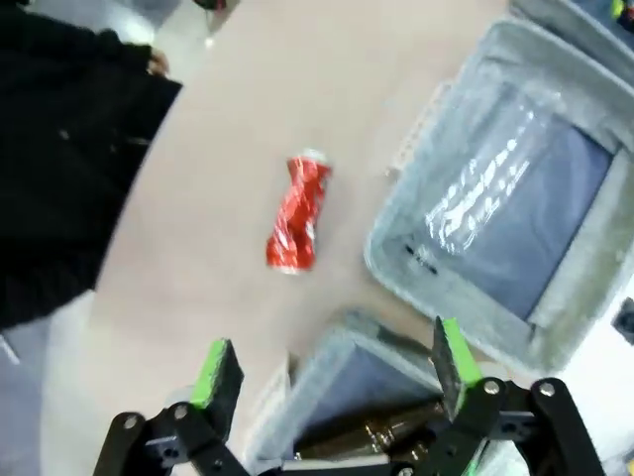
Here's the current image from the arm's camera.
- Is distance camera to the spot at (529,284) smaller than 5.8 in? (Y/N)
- N.
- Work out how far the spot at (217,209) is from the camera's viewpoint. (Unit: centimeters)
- Close to 43.6 cm.
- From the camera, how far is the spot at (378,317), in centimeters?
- 39.9 cm, roughly.
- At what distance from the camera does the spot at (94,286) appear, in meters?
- It's roughly 0.510 m from the lens.
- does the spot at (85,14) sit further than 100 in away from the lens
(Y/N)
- N.
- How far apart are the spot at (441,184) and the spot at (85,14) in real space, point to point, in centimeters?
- Around 198.4 cm.
